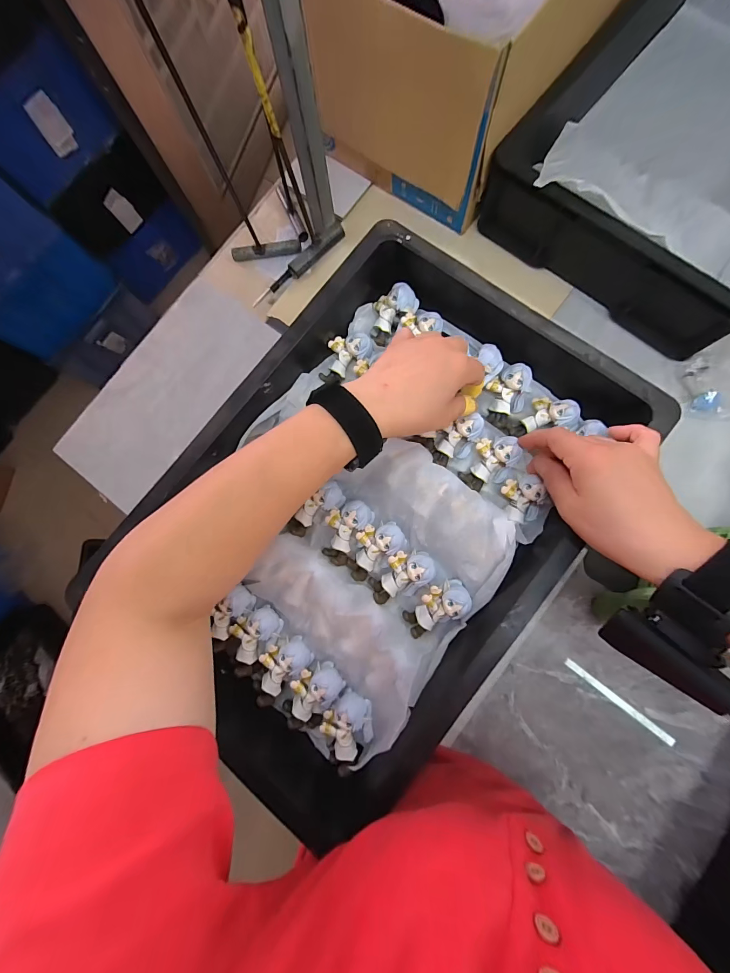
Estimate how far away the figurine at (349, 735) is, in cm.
30.7
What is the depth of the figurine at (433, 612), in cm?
31.4
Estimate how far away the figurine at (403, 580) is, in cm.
32.4
